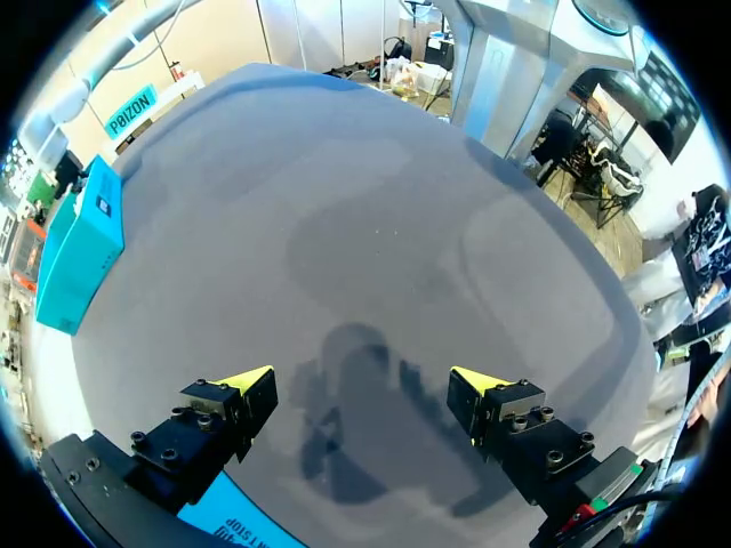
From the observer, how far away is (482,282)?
266 millimetres

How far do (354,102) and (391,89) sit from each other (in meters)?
1.931

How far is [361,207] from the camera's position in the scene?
30.5 centimetres

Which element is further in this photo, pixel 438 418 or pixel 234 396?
pixel 438 418

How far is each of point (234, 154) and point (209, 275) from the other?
0.247 metres

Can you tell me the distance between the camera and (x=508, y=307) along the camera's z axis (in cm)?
25.5

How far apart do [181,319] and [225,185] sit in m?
0.224

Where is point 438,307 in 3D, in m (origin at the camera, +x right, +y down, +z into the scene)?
(0.082, 0.031, 0.257)

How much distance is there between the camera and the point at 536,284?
26.4 cm

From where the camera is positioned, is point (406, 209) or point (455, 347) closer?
point (455, 347)

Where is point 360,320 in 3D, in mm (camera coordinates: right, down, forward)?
(-3, 43, 253)

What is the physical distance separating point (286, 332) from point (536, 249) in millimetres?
351

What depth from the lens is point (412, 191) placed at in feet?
1.033

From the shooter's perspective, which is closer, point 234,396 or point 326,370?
point 234,396

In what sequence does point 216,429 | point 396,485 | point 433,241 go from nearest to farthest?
1. point 216,429
2. point 396,485
3. point 433,241

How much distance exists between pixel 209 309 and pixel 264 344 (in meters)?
0.091

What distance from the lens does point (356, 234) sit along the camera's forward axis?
0.290 metres

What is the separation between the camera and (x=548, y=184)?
1.344 m

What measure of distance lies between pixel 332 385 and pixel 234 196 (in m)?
0.304

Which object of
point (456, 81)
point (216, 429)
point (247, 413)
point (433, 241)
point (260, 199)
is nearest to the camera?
point (216, 429)

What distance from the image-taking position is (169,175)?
360 millimetres

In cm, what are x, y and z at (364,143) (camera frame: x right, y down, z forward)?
(0.2, -22.5, 35.4)

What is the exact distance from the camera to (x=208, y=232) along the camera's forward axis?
298 millimetres
